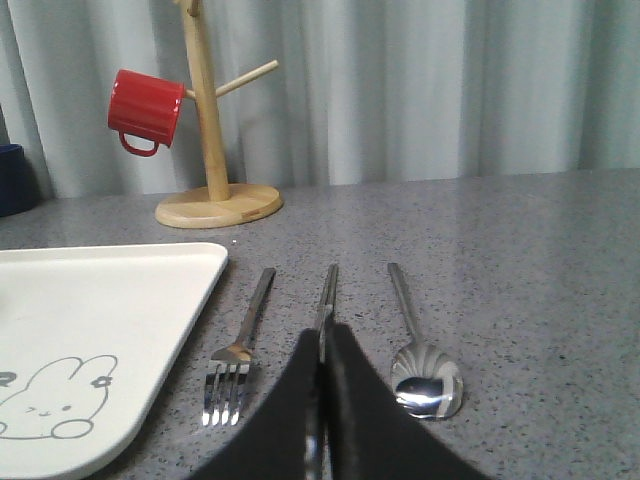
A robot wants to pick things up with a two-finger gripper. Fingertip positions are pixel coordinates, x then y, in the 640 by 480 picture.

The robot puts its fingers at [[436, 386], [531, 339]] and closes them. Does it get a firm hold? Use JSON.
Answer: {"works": false, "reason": "finger_hits_object"}

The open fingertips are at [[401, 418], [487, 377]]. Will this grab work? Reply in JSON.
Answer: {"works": false, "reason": "slips"}

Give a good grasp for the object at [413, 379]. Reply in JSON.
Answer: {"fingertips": [[375, 399], [464, 358]]}

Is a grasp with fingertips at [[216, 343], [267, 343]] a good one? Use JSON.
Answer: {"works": true}

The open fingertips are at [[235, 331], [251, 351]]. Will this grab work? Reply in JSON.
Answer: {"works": false, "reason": "too_narrow"}

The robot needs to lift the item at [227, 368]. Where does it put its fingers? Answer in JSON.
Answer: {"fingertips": [[221, 342], [265, 340]]}

